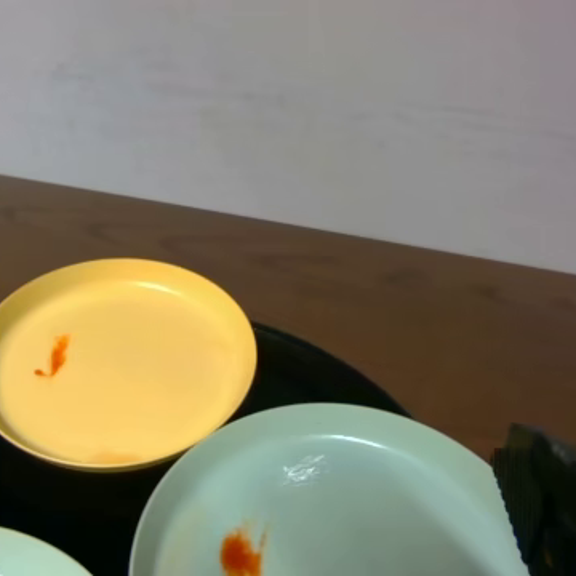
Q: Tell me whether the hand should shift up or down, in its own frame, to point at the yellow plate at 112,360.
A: down
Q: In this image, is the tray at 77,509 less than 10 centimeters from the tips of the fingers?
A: nope
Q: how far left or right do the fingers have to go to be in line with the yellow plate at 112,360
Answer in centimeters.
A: 7.9 centimeters to the left
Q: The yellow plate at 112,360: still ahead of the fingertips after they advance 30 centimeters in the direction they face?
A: nope
